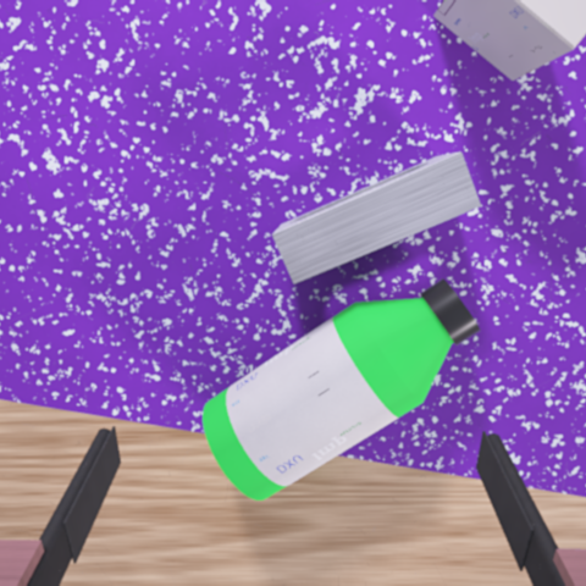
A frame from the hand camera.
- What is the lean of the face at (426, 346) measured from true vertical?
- 59°.
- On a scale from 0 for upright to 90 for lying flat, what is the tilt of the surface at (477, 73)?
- 90°.
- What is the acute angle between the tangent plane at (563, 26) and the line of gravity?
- 89°.
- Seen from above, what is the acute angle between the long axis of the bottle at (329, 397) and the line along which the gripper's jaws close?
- 36°.
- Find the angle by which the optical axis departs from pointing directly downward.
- 13°.
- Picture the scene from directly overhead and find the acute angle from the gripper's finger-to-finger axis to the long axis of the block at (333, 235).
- 24°.
